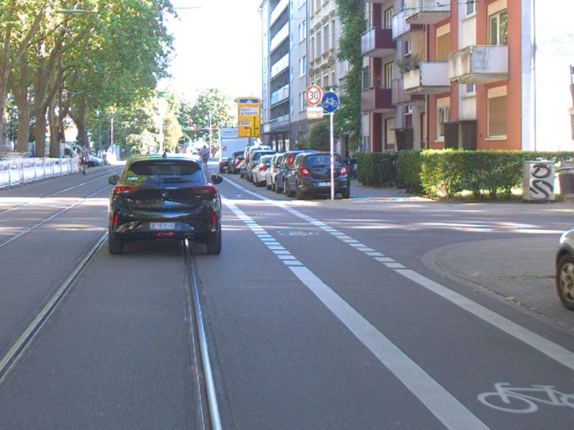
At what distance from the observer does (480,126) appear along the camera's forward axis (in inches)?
1404

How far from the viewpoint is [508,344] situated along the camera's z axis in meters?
8.51

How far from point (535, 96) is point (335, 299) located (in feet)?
73.6

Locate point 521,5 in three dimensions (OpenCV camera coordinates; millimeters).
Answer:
(7185, -6174, 31491)

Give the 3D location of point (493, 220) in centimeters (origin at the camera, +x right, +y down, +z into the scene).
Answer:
(446, 10, 2241)

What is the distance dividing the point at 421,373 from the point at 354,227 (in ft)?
41.7

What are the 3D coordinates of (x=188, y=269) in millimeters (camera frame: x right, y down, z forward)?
(-1280, 676, 13158)

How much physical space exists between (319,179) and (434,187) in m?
3.60

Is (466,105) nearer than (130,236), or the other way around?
(130,236)

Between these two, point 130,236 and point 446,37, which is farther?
point 446,37

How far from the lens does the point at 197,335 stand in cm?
848

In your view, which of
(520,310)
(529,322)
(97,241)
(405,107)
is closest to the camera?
(529,322)

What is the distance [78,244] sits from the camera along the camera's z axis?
16.2 meters

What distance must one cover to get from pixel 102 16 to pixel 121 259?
5679cm

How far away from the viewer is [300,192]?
32632mm

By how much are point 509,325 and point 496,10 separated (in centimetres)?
2596

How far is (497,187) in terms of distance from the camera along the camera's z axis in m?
28.6

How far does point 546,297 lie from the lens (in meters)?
11.3

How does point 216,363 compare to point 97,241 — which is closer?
point 216,363

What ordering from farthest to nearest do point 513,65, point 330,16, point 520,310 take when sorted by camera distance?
point 330,16, point 513,65, point 520,310

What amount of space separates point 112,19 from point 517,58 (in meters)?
40.5

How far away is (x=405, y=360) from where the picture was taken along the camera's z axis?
7794 mm

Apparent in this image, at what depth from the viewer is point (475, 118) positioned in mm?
35881
